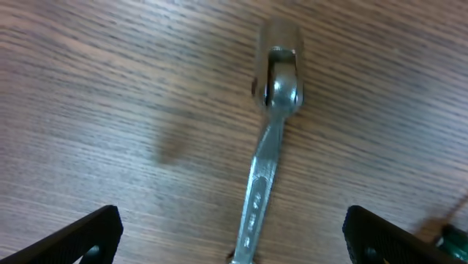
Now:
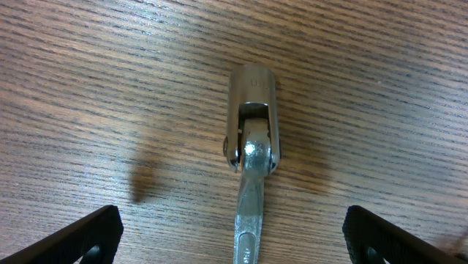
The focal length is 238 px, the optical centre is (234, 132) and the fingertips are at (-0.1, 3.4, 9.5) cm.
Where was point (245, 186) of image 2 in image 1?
[267, 128]
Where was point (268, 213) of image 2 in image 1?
[278, 168]
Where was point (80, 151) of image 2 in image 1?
[109, 93]
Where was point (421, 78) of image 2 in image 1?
[436, 50]
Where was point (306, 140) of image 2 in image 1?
[321, 101]
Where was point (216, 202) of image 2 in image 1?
[231, 153]
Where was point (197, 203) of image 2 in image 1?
[213, 154]
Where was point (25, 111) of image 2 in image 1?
[64, 49]
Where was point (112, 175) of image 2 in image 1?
[137, 120]
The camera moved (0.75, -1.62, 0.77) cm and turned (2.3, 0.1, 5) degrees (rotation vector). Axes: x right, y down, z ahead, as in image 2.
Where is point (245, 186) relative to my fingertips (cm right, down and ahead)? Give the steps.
Match in image 1: (267, 128)
Lens distortion: small
With the camera's turn undone = (267, 128) rotated by (-2.3, -0.1, -5) degrees = (267, 135)
Shift in y = 135 - 186 = -51 px
Pixels from centre = 135 - 132 = 3 px
Depth = (focal length * move down - pixels from centre * move ahead) / shift = (238 * (-1.62) - 3 * 0.77) / (-51) = (-385.56 - 2.31) / (-51) = -387.87 / (-51) = 7.6 cm
Right of the camera = (x - centre x) * depth / focal length = (245 - 234) * 7.6 / 238 = 0.4 cm
Down from the camera = (y - centre y) * depth / focal length = (186 - 132) * 7.6 / 238 = 1.7 cm
From the fingertips = (right, down, depth) - fingertips = (0.4, 1.7, 7.6) - (-0.1, 3.4, 9.5) = (0.5, -1.7, -1.9) cm
Would the fingertips close on that exact spot? no
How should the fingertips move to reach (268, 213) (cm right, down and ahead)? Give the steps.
Match in image 1: (278, 168)
Lens distortion: small
With the camera's turn undone = (278, 168) rotated by (-2.3, -0.1, -5) degrees = (281, 174)
Shift in y = 174 - 213 = -39 px
Pixels from centre = 174 - 132 = 42 px
Depth = (focal length * move down - pixels from centre * move ahead) / shift = (238 * (-1.62) - 42 * 0.77) / (-39) = (-385.56 - 32.34) / (-39) = -417.9 / (-39) = 10.7 cm
Right of the camera = (x - centre x) * depth / focal length = (268 - 234) * 10.7 / 238 = 1.5 cm
Down from the camera = (y - centre y) * depth / focal length = (213 - 132) * 10.7 / 238 = 3.6 cm
From the fingertips = (right, down, depth) - fingertips = (1.5, 3.6, 10.7) - (-0.1, 3.4, 9.5) = (1.6, 0.2, 1.2) cm
Would the fingertips close on that exact spot? maybe
